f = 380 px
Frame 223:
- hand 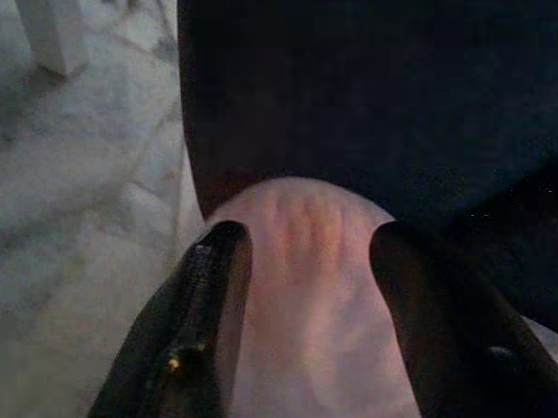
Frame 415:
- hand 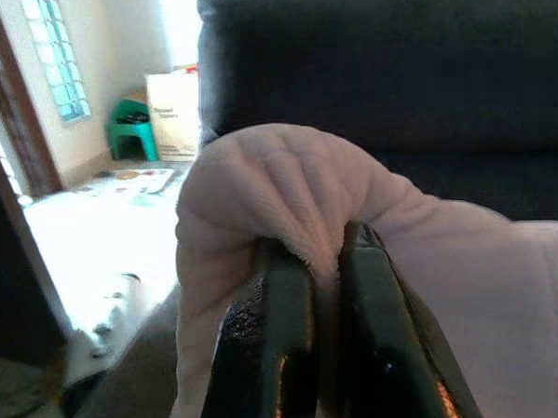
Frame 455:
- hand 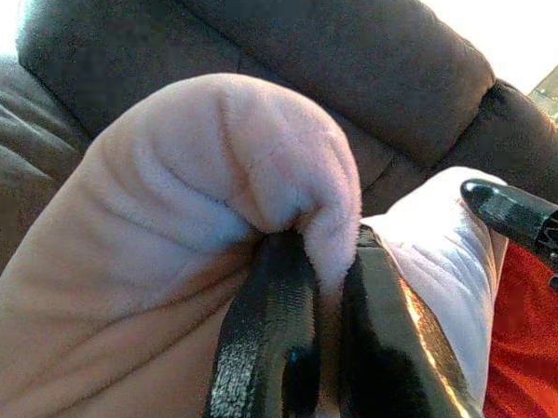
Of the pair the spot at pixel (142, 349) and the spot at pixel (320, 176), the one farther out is the spot at pixel (142, 349).
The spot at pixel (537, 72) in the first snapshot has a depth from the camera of 0.154m.
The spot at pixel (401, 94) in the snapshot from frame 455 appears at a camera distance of 0.606m.
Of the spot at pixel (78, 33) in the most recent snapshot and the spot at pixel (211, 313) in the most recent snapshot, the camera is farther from the spot at pixel (78, 33) in the most recent snapshot.
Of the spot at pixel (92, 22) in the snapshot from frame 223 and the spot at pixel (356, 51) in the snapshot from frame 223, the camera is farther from the spot at pixel (92, 22) in the snapshot from frame 223.
